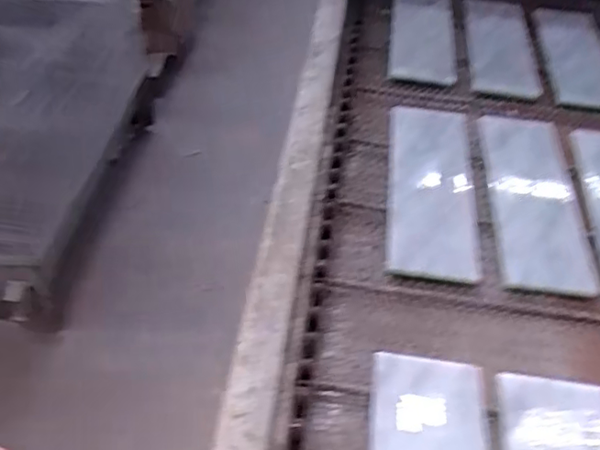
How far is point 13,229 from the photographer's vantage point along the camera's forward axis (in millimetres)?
1207

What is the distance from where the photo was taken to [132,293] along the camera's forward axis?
5.047 feet

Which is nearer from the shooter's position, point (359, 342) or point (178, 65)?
point (359, 342)

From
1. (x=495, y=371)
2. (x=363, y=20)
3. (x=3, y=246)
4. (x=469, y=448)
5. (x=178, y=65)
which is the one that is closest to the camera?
(x=469, y=448)

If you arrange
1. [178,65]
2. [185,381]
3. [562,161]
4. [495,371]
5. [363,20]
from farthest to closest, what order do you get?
[178,65] > [185,381] > [363,20] > [562,161] > [495,371]

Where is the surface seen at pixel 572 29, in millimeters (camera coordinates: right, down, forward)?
(506, -362, 1096)

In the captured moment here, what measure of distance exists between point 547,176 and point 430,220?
21.3 cm

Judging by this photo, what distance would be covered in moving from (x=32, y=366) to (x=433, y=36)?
1.193 meters

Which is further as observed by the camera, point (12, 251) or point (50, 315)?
point (50, 315)

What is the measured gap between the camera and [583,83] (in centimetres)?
94.0

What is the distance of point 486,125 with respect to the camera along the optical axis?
0.851 metres

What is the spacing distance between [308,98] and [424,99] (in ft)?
0.602

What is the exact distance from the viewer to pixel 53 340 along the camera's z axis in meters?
1.465

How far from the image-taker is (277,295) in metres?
0.639

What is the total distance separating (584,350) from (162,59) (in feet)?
5.355

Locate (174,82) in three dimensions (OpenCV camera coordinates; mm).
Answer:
(-402, -460, 1918)

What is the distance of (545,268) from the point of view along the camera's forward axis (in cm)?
68.8

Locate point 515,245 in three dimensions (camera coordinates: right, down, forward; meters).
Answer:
(0.259, 0.024, 0.714)

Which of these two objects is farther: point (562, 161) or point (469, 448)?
point (562, 161)

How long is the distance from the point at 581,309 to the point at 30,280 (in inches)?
43.57

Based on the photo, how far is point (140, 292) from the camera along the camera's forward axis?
60.78 inches

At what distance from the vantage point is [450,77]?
0.907 metres

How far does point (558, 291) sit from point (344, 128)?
1.122 ft
